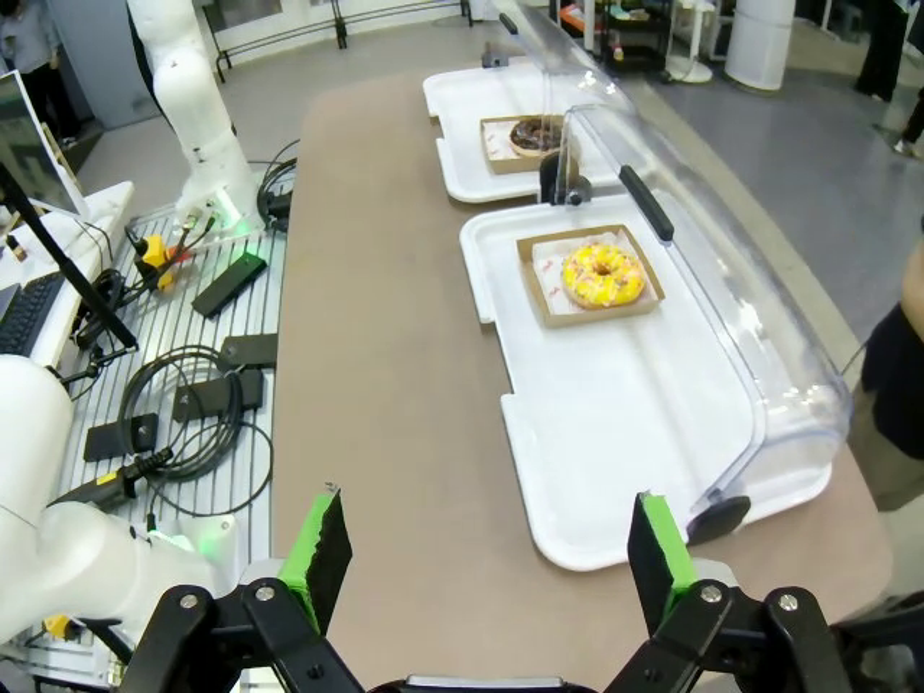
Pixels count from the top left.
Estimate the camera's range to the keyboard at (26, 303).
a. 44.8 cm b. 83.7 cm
b. 83.7 cm
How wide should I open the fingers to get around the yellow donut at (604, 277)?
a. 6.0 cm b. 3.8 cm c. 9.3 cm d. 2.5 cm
c. 9.3 cm
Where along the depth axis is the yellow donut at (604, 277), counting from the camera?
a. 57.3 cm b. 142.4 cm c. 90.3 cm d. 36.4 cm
a. 57.3 cm
